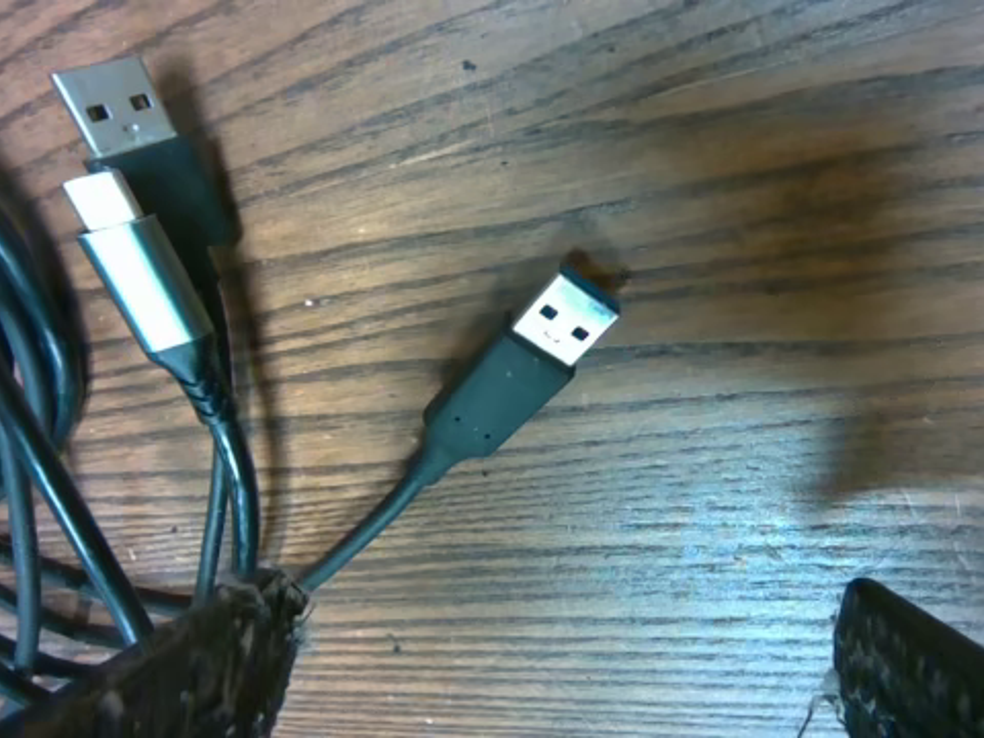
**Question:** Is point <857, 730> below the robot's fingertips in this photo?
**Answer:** yes

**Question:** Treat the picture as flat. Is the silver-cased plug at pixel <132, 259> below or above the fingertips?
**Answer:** above

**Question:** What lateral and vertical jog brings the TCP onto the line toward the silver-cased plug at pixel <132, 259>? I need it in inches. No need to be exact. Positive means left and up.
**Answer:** [3, 2]

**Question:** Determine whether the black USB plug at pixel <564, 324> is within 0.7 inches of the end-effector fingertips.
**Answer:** no

